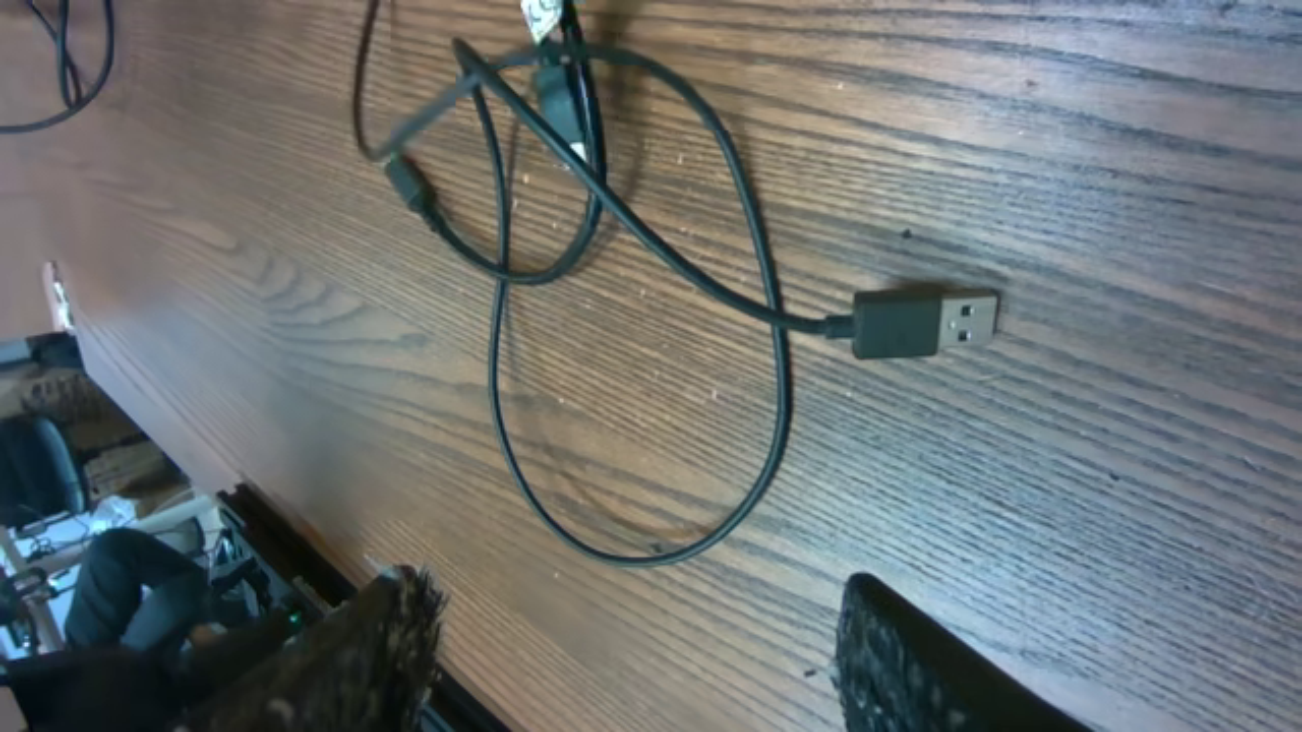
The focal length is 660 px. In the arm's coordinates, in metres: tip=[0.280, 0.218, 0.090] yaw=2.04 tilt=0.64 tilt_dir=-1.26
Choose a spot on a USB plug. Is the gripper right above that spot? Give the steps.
USB plug: pixel (926, 322)
Spot straight below the gripper: (876, 395)
Gap right in the image ≈ 0.013 m
Gap up in the image ≈ 0.025 m
Image right, in the arm's axes = (cos(yaw), sin(yaw)) = (cos(2.04), sin(2.04)) = (-0.452, 0.892)
Image up, in the arm's axes = (-sin(yaw), cos(yaw)) = (-0.892, -0.452)
Move = gap right × image right + gap up × image up = 0.013 × (-0.452, 0.892) + 0.025 × (-0.892, -0.452) = (-0.028, 0.000) m
Goal = tip + move = (0.280, 0.218) + (-0.028, 0.000) = (0.252, 0.218) m
Distance to move = √((-0.028)² + 0.000²) = 0.028 m
Lined up (within 0.02 m)? 0.028 ≥ 0.02, so no
